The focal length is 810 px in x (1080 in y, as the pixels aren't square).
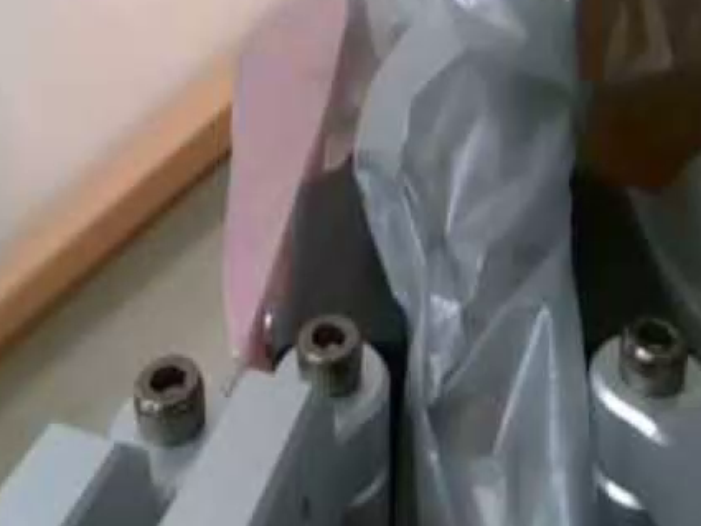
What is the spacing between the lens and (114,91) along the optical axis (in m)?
0.669

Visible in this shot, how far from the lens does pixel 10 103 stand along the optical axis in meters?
0.664

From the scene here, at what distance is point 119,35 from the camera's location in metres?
0.660

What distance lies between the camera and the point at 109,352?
0.368 m

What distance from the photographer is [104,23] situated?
0.657 m

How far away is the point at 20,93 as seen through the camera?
0.662m

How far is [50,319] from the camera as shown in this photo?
0.362m

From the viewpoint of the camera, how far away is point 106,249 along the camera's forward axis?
0.342m
